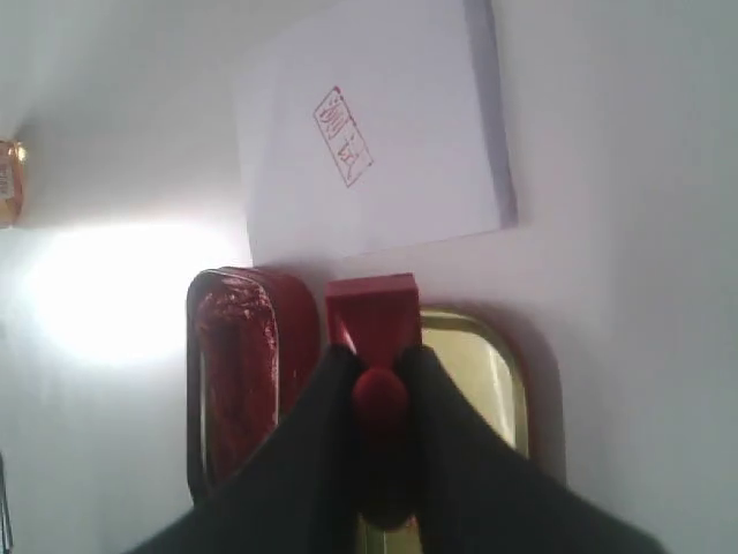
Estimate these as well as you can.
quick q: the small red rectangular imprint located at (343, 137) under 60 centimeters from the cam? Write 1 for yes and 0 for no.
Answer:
1
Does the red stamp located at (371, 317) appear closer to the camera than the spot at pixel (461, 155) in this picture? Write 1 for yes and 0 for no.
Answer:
1
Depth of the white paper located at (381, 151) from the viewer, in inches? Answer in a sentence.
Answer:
The distance from the camera to the white paper located at (381, 151) is 9.0 inches.
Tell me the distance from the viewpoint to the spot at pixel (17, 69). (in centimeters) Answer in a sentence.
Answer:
The estimated depth of the spot at pixel (17, 69) from the camera is 55.9 centimeters.
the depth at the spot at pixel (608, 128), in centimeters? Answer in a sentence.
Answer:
From the lens, the spot at pixel (608, 128) is about 16.9 centimeters away.
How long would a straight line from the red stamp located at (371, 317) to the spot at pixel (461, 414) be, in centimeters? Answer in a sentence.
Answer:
The straight-line distance between the red stamp located at (371, 317) and the spot at pixel (461, 414) is 3.2 centimeters.
